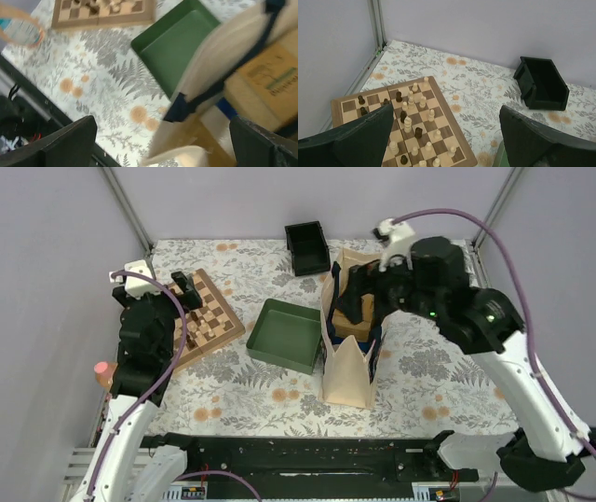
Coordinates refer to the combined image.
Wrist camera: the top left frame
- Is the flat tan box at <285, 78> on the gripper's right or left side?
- right
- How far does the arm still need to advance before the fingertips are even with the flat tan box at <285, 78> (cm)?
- approx. 15.5 cm
